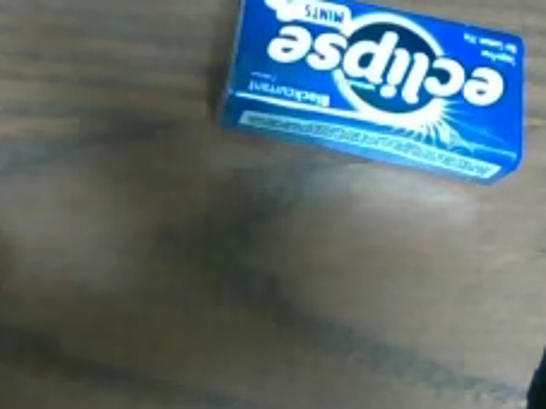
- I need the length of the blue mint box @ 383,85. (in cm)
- Maybe 7.5 cm.
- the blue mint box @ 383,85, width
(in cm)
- 3.9 cm
